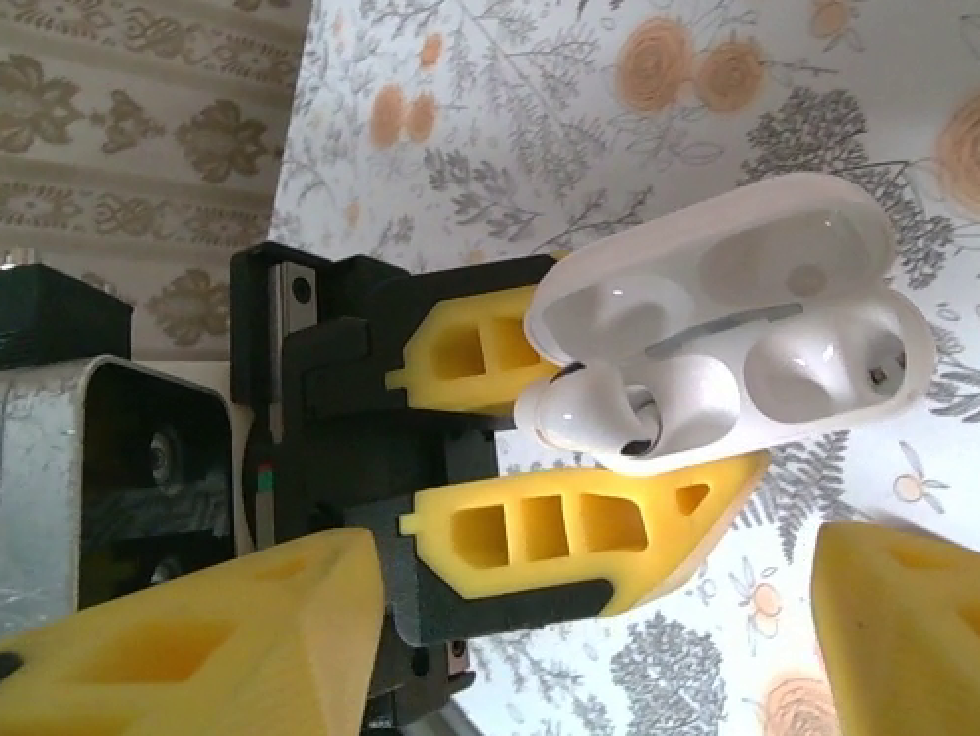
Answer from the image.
Should a person facing the camera turn left to look at the white case located at (x=760, y=296)? Return JSON.
Answer: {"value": "yes"}
Measuring x from the photo's centre, increasing to the right, is the white case located at (x=760, y=296)'s horizontal error positive or negative? Return JSON.
Answer: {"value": "positive"}
